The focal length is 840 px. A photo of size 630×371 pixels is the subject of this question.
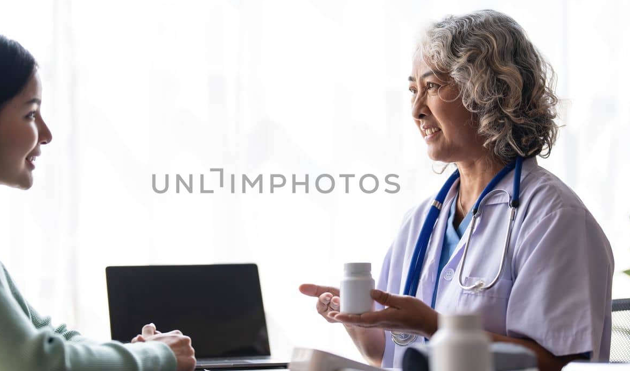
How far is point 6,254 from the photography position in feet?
8.49

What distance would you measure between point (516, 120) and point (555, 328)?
1.67 feet

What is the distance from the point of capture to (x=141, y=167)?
280 centimetres

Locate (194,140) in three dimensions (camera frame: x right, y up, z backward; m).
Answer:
(-0.42, 0.15, -2.88)

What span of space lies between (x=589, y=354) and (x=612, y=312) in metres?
0.41

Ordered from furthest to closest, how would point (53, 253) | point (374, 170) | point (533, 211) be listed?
point (374, 170), point (53, 253), point (533, 211)

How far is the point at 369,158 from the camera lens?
3.16 m

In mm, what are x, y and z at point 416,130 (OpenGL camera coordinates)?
(383, 210, -3205)

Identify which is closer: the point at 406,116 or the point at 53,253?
the point at 53,253

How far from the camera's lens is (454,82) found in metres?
2.01

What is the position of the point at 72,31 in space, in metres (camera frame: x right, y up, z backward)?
(-0.79, 0.50, -2.71)

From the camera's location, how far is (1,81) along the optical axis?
1386 mm

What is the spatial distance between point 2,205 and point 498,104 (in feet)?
5.14

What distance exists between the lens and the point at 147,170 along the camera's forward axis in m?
2.81

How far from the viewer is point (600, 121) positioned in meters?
3.67

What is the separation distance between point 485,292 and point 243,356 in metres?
0.56

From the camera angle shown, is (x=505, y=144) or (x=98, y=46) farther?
(x=98, y=46)

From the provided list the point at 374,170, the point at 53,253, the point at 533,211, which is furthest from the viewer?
the point at 374,170

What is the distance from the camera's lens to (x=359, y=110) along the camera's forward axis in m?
3.15

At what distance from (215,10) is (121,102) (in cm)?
46

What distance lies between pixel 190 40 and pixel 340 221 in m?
0.84

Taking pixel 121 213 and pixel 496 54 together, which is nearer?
pixel 496 54

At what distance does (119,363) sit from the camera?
1.27m
